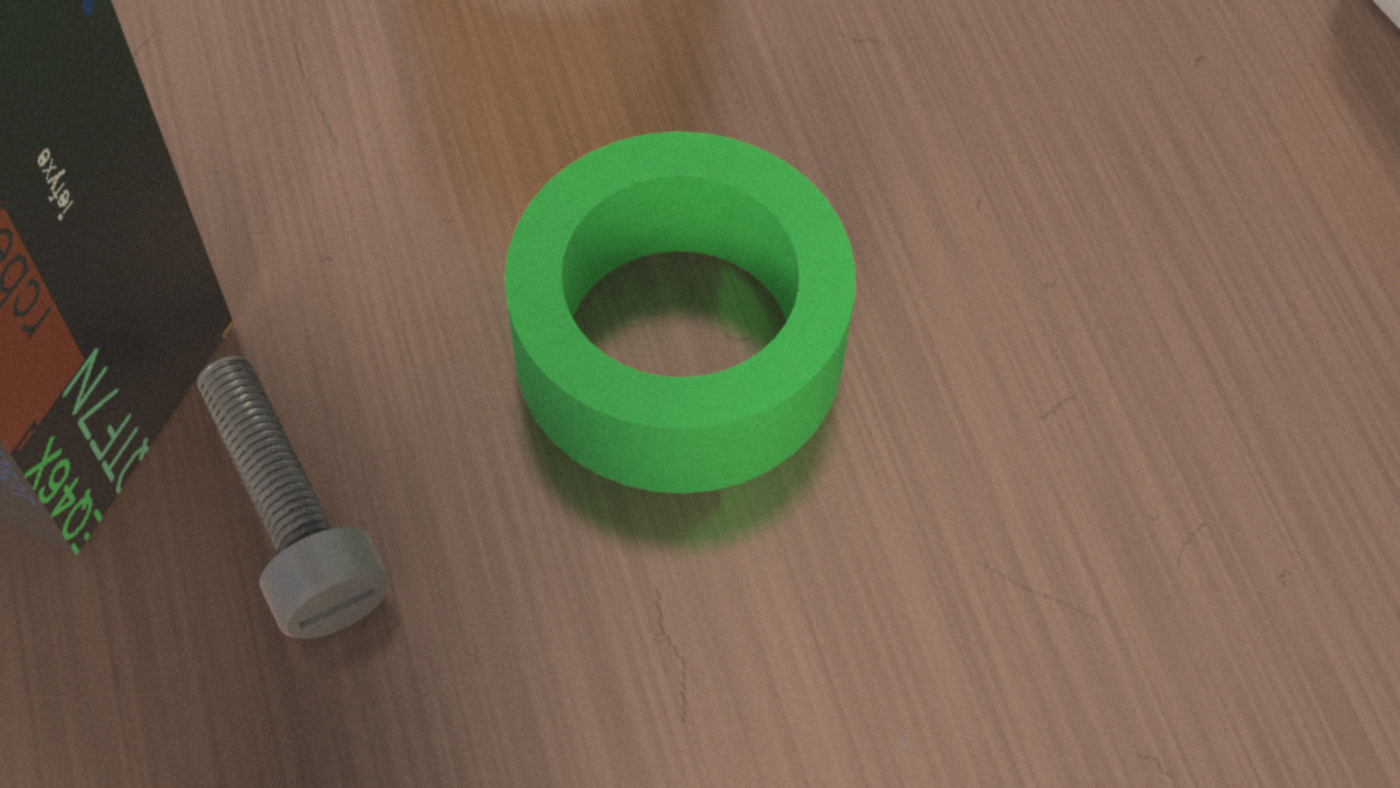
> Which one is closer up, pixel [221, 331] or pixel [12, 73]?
Pixel [12, 73].
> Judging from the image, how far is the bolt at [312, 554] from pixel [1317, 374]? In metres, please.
About 0.143 m.
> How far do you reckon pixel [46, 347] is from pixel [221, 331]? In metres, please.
About 0.044 m.
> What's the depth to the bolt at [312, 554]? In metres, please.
About 0.243 m.
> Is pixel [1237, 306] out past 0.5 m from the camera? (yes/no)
No.
